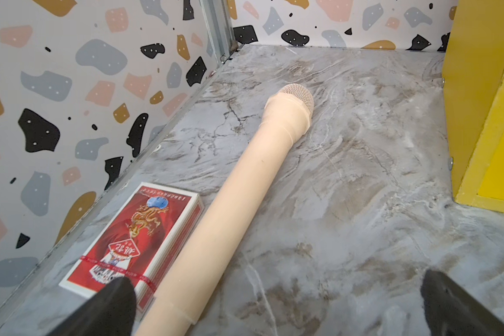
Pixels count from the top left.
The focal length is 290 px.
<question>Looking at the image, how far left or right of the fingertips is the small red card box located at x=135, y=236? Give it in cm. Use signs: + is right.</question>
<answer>-10.5</answer>
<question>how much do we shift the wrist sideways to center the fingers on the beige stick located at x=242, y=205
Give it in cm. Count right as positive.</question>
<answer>-2.5</answer>
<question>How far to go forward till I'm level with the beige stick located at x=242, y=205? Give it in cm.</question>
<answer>11.0</answer>
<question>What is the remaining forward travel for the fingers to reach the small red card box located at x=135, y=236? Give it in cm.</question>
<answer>10.0</answer>
